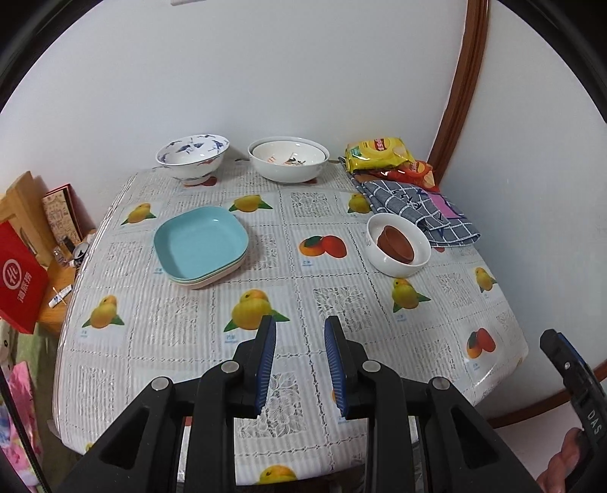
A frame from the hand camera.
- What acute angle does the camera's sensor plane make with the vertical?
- Approximately 46 deg
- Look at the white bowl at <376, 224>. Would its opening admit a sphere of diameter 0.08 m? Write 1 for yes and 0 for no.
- 1
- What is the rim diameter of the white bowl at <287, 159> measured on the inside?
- Approximately 0.19 m
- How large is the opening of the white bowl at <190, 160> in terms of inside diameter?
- Approximately 0.17 m
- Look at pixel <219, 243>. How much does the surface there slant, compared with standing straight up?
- Approximately 84 deg
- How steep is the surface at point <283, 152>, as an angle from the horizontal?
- Approximately 51 deg
